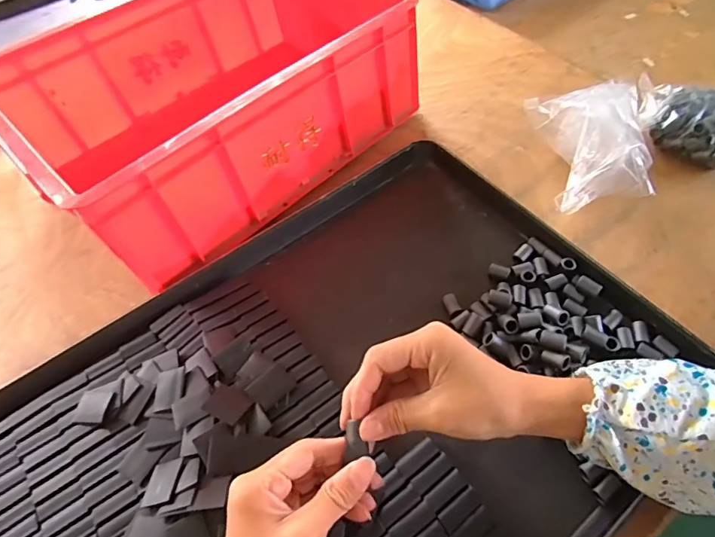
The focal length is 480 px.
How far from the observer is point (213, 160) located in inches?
17.85

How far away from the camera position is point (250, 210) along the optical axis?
521mm

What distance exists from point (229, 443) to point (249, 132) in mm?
273

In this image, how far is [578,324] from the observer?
41.3 centimetres

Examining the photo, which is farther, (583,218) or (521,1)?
(521,1)

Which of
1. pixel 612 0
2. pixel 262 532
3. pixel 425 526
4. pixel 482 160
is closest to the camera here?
pixel 262 532

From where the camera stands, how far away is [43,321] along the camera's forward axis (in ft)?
1.729

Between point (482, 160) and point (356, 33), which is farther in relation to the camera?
point (482, 160)

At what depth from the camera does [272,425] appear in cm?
39.9

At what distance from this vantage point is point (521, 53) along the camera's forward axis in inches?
26.17

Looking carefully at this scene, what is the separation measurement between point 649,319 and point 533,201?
17.8 cm

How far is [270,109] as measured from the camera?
468mm

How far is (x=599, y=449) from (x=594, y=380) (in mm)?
43

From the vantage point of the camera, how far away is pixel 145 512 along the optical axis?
375 mm

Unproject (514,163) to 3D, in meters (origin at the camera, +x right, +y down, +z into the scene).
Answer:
(0.186, -0.124, 0.551)

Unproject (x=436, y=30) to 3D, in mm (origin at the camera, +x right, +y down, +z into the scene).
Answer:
(122, -364, 713)

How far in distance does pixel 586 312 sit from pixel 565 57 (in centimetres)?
43.5

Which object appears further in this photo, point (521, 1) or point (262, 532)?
point (521, 1)

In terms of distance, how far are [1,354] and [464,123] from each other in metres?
0.554

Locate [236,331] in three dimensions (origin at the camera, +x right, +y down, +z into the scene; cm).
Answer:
(-10.9, 5.7, 46.1)

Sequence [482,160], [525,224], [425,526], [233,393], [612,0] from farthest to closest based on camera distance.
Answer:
[612,0] → [482,160] → [525,224] → [233,393] → [425,526]

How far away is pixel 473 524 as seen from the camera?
34.4cm

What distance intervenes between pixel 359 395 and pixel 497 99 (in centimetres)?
46.0
